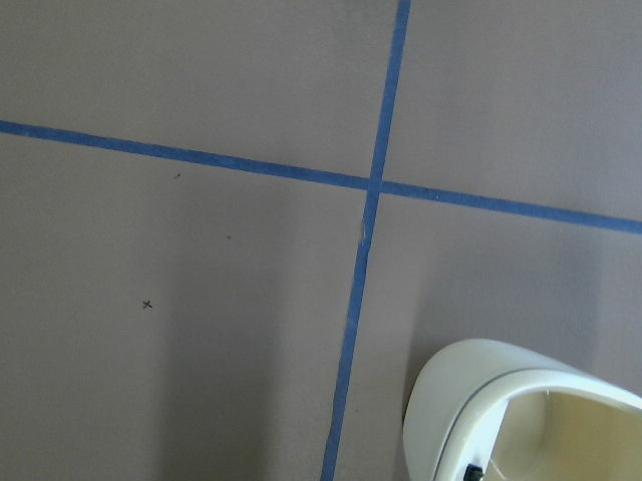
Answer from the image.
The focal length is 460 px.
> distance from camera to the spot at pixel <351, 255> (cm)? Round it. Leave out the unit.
38
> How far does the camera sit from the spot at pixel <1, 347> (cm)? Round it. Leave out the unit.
38
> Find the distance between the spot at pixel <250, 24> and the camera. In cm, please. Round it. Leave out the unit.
38
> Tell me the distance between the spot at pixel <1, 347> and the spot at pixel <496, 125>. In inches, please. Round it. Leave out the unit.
18
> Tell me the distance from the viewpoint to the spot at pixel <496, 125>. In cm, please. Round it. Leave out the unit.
38
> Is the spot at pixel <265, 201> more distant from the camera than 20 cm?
yes
